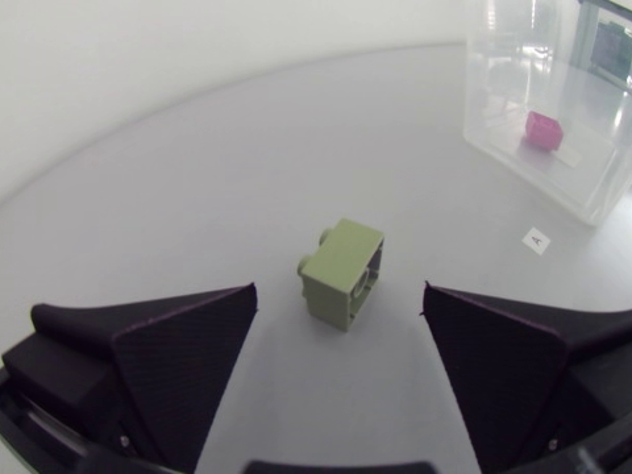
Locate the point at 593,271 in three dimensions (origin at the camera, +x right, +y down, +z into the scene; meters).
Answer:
(0.162, 0.025, 0.119)

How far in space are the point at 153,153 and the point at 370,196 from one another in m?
0.201

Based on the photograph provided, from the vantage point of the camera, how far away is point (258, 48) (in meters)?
0.341

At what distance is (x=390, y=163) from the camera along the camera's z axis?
7.78 inches

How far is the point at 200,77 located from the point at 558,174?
1.313ft

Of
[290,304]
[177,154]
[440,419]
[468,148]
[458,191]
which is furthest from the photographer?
[177,154]

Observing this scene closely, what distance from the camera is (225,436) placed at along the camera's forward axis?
0.092 meters

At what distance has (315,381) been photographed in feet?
0.350

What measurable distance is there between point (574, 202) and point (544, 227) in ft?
0.128

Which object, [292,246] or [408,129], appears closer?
[292,246]

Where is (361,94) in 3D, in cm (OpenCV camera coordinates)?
(4.7, -15.2, 29.0)

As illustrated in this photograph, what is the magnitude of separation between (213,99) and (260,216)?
0.226 meters

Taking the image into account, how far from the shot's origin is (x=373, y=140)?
0.222 m

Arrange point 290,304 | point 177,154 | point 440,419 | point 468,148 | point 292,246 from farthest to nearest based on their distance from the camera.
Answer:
point 177,154 > point 468,148 > point 292,246 > point 290,304 > point 440,419

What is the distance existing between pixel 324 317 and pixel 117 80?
13.90 inches

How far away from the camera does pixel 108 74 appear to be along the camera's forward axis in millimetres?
249

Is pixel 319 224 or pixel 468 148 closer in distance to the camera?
pixel 319 224

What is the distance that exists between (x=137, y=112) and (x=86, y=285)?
0.257 meters

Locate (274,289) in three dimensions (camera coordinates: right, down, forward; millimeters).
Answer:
(-19, 24, 137)

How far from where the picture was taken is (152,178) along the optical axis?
21.0 cm

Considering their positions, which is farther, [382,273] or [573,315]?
[382,273]

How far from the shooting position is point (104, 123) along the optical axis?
282 millimetres

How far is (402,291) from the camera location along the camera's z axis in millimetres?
131
